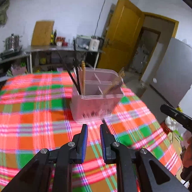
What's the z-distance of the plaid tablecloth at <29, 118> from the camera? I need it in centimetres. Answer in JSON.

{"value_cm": 22.7}

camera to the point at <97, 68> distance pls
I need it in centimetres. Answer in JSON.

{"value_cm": 164.9}

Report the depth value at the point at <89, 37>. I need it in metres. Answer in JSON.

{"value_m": 1.255}

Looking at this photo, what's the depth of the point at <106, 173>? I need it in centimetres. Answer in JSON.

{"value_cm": 17.1}

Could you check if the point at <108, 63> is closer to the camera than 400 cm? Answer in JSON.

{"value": true}

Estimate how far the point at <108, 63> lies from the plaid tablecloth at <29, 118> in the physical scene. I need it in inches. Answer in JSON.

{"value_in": 66.9}

